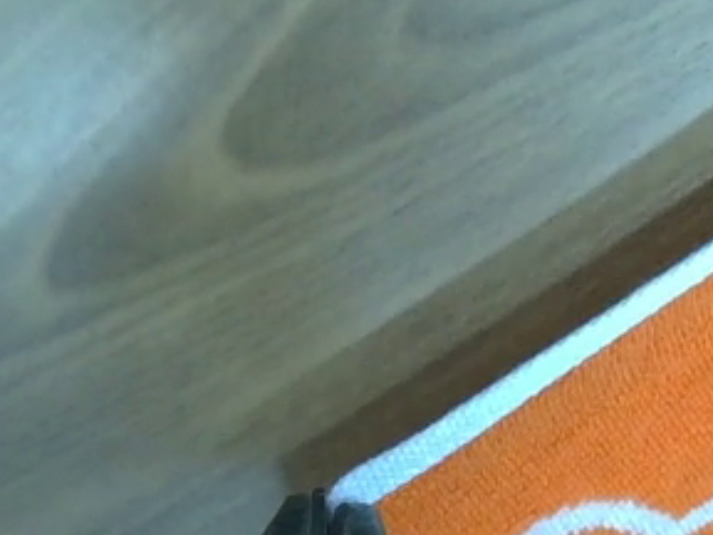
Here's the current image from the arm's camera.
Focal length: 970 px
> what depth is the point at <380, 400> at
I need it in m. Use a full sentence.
The image puts the point at <380, 400> at a depth of 0.168 metres.
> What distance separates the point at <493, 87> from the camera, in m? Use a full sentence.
In this image, the depth of the point at <493, 87> is roughly 0.159 metres.
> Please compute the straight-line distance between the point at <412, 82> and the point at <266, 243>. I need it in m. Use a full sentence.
The point at <412, 82> and the point at <266, 243> are 0.034 metres apart.
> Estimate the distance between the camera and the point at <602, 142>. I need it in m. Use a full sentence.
The range from the camera to the point at <602, 142> is 0.163 metres.
